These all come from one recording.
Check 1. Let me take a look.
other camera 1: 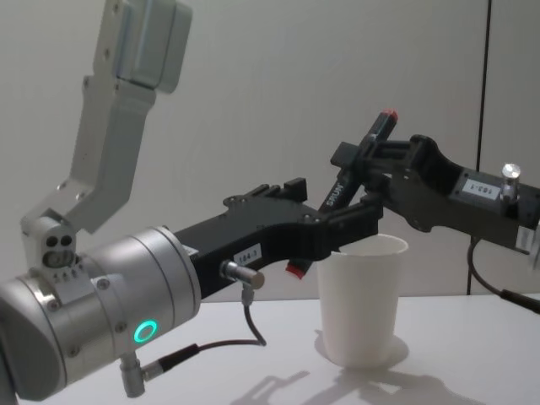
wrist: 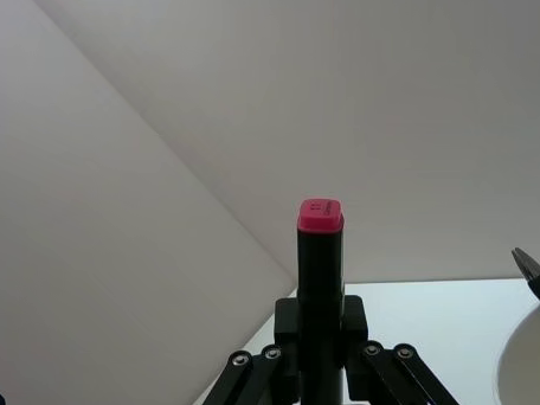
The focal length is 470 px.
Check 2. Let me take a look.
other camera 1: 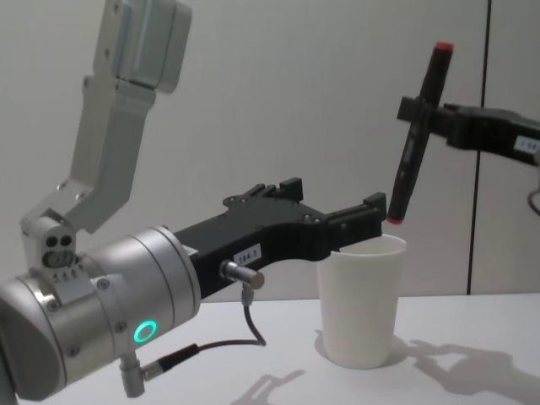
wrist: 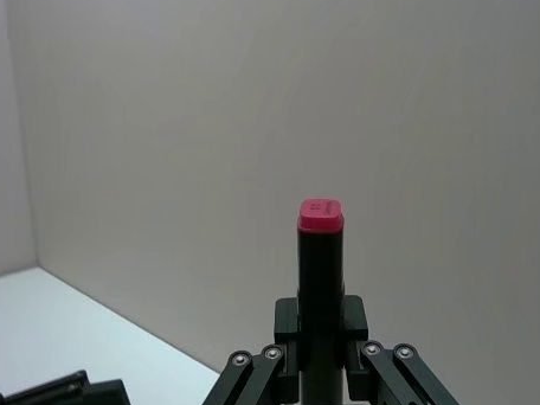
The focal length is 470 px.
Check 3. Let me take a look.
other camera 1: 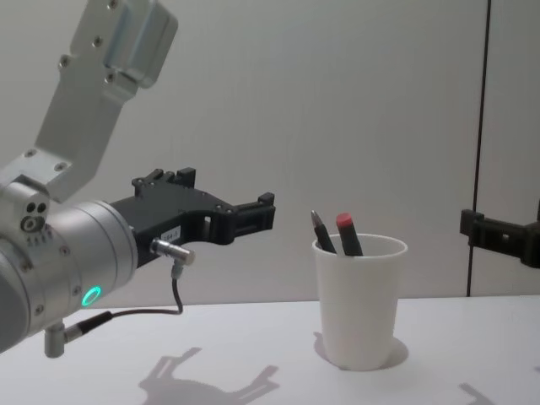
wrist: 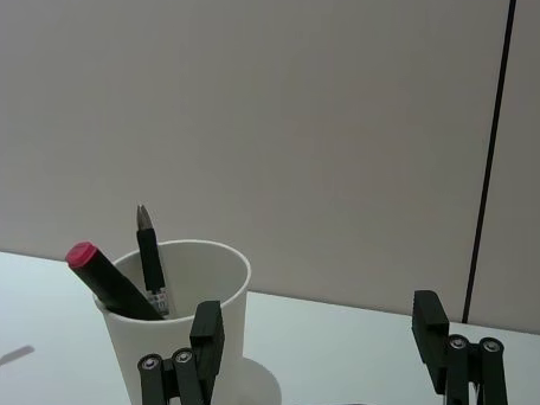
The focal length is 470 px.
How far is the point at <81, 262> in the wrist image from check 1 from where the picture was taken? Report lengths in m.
0.744
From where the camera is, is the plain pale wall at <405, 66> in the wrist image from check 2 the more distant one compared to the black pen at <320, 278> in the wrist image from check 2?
yes
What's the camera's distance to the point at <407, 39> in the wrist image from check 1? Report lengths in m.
0.324
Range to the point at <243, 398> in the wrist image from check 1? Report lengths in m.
0.131
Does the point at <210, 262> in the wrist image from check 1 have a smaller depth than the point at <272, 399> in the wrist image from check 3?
no
